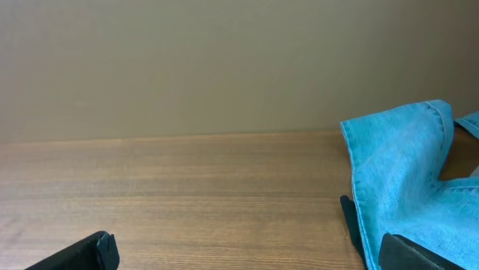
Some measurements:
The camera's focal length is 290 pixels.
- Does reaching the denim @ (465,216) mean moving the hand left or right?
a) right
b) left
- a
- Please estimate how far the denim @ (465,216) lies ahead of the gripper tips along its pointing axis.
a) 6.3cm
b) 27.7cm
c) 16.9cm
d) 10.3cm
- c
